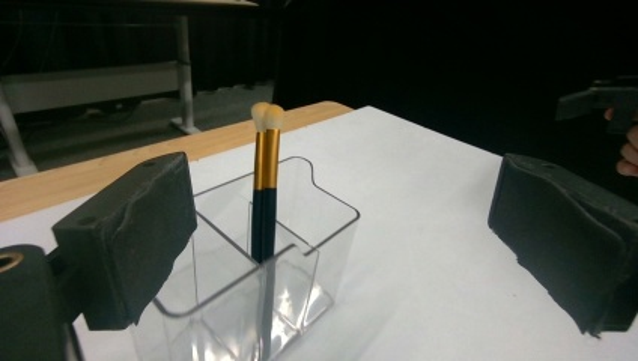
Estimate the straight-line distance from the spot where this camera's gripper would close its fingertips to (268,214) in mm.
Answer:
91

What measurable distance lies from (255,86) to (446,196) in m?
2.467

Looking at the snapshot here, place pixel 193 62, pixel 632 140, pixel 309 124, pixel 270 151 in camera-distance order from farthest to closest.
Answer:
pixel 193 62, pixel 309 124, pixel 632 140, pixel 270 151

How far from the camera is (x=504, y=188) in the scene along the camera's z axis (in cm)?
8.8

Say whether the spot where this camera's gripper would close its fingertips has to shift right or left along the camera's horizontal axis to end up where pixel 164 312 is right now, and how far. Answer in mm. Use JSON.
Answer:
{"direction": "left", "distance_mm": 65}

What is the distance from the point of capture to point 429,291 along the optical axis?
274 mm

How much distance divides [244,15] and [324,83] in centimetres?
39.0

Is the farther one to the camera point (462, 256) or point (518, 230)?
point (462, 256)

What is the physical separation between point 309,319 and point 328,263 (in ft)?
0.159

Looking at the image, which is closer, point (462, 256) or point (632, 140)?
point (462, 256)

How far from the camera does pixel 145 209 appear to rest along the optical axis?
71 millimetres

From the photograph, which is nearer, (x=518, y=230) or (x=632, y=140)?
(x=518, y=230)

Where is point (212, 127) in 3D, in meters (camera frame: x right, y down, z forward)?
(-0.621, -0.312, 1.936)

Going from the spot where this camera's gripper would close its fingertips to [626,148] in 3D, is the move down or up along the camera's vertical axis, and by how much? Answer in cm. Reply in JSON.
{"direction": "up", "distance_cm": 4.1}

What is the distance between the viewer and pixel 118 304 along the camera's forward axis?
0.205ft

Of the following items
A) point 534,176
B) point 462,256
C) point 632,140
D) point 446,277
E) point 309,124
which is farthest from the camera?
point 309,124

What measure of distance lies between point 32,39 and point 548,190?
1.927m

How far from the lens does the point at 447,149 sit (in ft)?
1.795

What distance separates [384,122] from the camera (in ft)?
2.000

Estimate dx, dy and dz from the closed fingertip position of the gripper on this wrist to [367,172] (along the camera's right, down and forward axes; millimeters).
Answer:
(57, -16, 324)

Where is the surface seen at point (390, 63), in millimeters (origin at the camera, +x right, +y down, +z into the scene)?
(231, -366, 1030)

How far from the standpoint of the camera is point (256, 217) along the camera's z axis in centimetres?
19.5

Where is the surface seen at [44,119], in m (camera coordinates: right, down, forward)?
(-1.430, -0.314, 1.691)

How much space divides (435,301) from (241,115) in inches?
81.28

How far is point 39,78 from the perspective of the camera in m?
1.303

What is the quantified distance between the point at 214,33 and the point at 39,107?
117.8 cm

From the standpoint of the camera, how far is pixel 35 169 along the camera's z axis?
1339 millimetres
